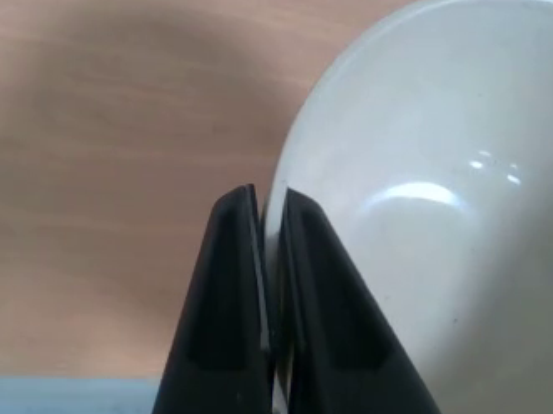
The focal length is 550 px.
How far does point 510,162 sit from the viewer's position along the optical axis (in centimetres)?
17.2

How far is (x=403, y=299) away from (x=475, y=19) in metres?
0.080

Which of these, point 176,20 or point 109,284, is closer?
point 109,284

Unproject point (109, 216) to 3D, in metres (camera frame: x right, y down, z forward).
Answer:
(-0.063, 0.003, 0.200)

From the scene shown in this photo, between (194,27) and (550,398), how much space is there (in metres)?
0.206

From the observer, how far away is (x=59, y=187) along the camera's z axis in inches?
7.75

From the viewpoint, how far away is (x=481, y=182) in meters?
0.175

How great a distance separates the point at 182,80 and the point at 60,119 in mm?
58

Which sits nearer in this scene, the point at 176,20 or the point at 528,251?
the point at 528,251

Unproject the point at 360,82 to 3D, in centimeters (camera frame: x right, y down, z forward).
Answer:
(2.0, -3.1, 13.9)

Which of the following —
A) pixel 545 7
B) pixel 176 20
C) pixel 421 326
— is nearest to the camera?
pixel 545 7

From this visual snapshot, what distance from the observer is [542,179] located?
0.568 ft

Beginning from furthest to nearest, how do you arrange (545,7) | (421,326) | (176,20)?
(176,20) > (421,326) > (545,7)

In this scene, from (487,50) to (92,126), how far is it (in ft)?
0.472

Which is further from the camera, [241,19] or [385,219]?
[241,19]

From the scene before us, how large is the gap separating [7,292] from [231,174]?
100 mm

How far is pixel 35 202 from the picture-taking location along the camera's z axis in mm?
191

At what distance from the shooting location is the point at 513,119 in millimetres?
164

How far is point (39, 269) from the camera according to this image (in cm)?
18.1

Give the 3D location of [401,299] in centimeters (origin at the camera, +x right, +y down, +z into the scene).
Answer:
(3.7, 2.8, 16.8)

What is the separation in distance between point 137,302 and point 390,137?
102 millimetres

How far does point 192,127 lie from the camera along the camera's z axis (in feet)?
0.763

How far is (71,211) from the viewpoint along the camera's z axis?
19.5cm
